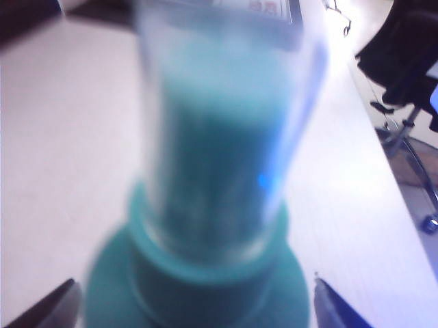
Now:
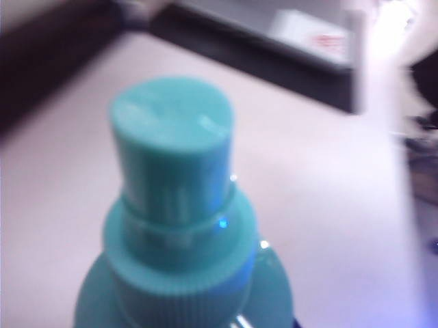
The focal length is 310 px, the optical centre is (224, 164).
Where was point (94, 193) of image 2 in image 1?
out of view
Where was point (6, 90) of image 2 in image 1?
out of view
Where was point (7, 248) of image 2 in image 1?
out of view
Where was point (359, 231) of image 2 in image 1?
[324, 157]
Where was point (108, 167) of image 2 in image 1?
[9, 132]
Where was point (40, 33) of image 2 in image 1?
out of view
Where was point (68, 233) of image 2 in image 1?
out of view
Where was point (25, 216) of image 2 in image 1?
out of view
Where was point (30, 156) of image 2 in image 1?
out of view
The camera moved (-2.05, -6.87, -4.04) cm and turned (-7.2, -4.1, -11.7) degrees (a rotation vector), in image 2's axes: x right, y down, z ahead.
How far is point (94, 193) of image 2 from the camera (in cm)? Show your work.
In image 1: out of view, so can't triangulate
Estimated depth: about 21.4 cm
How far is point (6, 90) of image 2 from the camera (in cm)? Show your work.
In image 1: out of view, so can't triangulate
Estimated depth: about 21.9 cm
